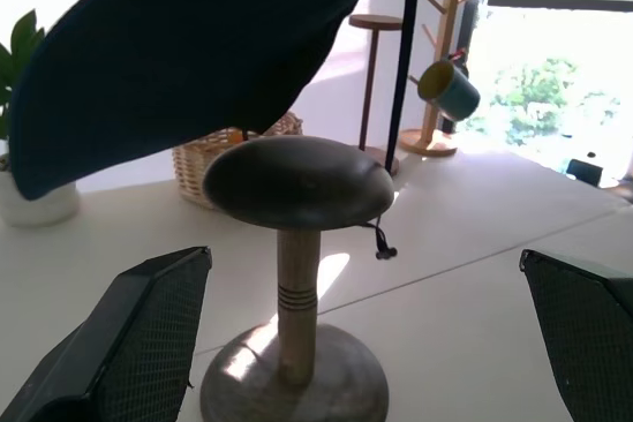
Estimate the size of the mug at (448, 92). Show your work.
Actual span ≈ 11.2 cm
Endpoints: (426, 70), (471, 115)
Apparent span = sqrt((471 - 426)^2 + (115 - 70)^2) = 64 px
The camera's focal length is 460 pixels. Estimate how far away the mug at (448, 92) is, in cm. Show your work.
Depth = focal length * actual span / apparent span = 460 * 11.2 / 64 = 80.5 cm
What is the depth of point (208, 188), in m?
0.24
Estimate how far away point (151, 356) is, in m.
0.07
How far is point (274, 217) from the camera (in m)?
0.23
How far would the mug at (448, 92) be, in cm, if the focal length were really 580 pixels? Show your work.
Depth = focal length * actual span / apparent span = 580 * 11.2 / 64 = 101.5 cm
